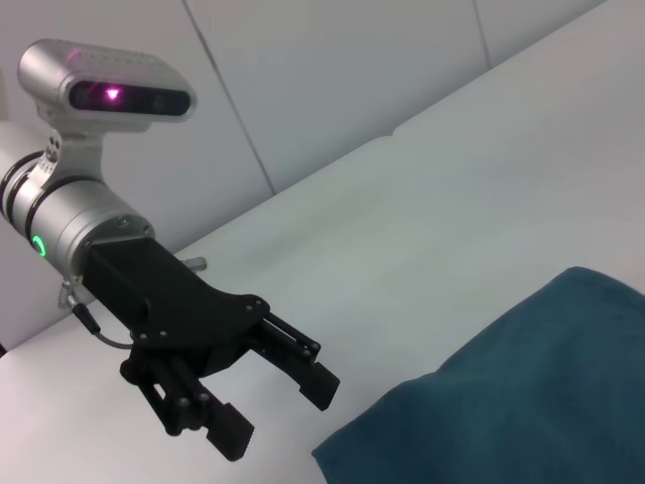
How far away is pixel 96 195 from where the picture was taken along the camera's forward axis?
372 mm

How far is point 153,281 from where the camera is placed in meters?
0.337

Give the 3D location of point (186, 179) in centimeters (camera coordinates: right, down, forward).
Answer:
(-17.2, -7.8, 74.3)

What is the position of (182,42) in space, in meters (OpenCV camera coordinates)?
(-0.161, -0.224, 0.683)

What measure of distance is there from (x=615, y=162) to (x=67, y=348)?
586 millimetres

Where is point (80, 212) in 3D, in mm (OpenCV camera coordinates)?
(-145, -19, 359)

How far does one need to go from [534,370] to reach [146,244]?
0.251 metres

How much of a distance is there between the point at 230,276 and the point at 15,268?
247 mm

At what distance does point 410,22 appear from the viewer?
824 mm

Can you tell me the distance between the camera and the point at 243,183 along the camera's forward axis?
782 millimetres

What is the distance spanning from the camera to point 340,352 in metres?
0.479

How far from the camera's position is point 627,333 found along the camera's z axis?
0.383 meters

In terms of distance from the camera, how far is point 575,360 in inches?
14.94

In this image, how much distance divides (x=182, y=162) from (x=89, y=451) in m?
0.353

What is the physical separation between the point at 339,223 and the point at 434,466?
377mm

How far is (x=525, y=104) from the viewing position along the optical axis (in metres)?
0.741

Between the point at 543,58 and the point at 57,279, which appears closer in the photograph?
the point at 57,279

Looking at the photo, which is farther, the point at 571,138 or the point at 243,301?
the point at 571,138

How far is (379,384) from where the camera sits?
0.433m

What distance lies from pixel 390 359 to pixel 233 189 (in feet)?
1.313

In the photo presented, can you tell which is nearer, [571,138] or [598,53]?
[571,138]

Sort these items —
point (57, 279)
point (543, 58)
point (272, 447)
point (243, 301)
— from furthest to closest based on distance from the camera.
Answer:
point (543, 58)
point (57, 279)
point (272, 447)
point (243, 301)

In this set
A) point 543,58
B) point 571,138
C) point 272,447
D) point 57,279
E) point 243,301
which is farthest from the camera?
point 543,58
